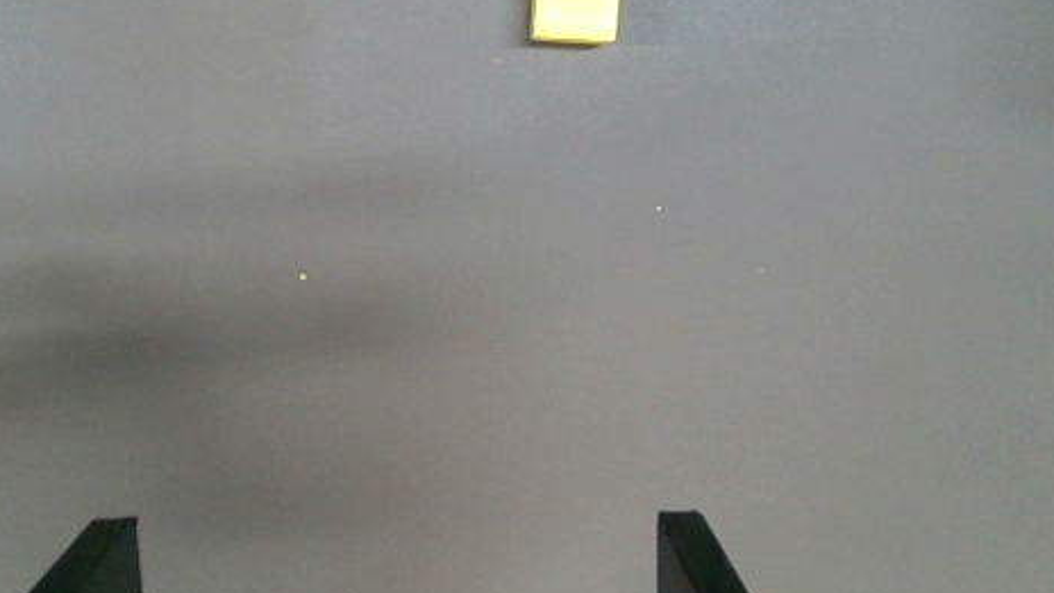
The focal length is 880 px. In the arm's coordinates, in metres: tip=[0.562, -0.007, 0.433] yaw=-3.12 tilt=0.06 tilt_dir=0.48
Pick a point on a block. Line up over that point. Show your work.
Block: at (575, 1)
Where the gripper would land: (471, 205)
Error right in the image ≈ 0.066 m
Error up in the image ≈ 0.131 m
Image right, in the arm's axes = (cos(yaw), sin(yaw)) = (cos(-3.12), sin(-3.12)) = (-1.000, -0.022)
Image up, in the arm's axes = (-sin(yaw), cos(yaw)) = (0.022, -1.000)
Move = error right × image right + error up × image up = 0.066 × (-1.000, -0.022) + 0.131 × (0.022, -1.000) = (-0.063, -0.132) m
New position = tip + move = (0.562, -0.007) + (-0.063, -0.132) = (0.499, -0.139) m
Distance to move = √((-0.063)² + (-0.132)²) = 0.146 m
Lined up before the move (within 0.02 m)? 0.146 ≥ 0.02, so no
